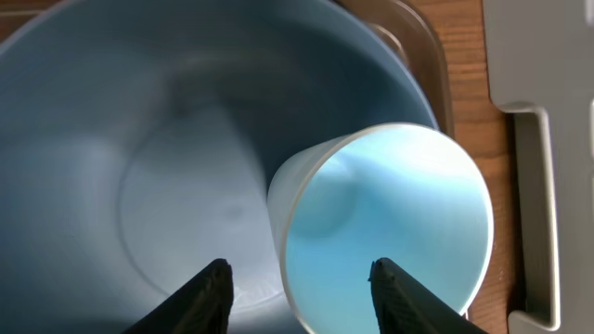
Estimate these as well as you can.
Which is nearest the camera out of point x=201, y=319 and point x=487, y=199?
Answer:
Point x=201, y=319.
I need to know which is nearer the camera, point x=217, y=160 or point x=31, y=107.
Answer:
Point x=31, y=107.
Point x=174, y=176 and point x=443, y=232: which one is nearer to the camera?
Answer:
Point x=443, y=232.
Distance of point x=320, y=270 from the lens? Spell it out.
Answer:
One hundred forty-six millimetres.
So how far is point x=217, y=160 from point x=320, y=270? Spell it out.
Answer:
Seventy-eight millimetres.
